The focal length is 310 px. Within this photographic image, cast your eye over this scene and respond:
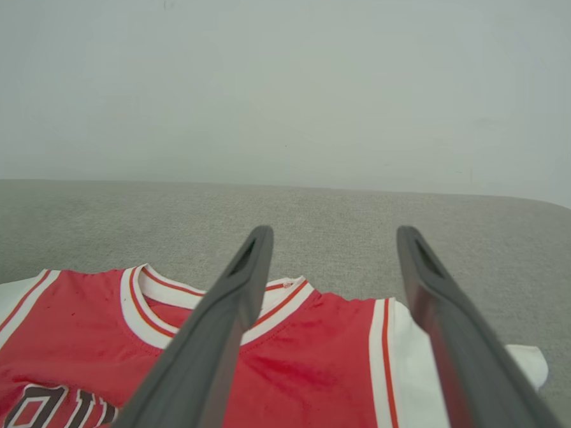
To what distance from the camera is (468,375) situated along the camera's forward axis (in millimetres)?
57

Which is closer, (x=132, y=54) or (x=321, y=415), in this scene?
(x=321, y=415)

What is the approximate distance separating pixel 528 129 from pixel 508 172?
0.279ft

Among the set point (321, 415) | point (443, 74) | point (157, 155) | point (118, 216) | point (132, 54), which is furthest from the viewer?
point (157, 155)

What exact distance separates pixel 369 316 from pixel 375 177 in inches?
16.62

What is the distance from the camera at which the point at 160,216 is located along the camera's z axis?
40.1 centimetres

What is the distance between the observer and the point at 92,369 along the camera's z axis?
0.218m

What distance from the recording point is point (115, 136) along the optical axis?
2.265 ft

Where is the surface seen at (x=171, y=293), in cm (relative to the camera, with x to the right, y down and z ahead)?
(-9.6, 6.8, 28.1)

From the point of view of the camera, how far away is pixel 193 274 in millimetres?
303

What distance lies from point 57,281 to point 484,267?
0.391 meters

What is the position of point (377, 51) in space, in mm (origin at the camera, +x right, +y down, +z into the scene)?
(151, -268, 498)

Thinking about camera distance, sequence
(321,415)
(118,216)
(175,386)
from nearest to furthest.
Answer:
(175,386), (321,415), (118,216)

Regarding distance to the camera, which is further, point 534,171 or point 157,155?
point 157,155

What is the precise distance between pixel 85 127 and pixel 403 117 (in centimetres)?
63.9

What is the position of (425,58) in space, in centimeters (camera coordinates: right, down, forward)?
(22.8, -25.7, 48.5)

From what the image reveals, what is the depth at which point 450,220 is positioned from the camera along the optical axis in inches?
14.17

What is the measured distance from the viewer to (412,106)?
0.525 metres

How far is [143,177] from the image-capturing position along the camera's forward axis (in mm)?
725

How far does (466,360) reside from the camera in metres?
0.060

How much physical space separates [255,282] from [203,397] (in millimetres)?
33

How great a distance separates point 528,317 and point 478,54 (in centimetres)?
43.2

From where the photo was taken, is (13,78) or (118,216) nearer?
(118,216)
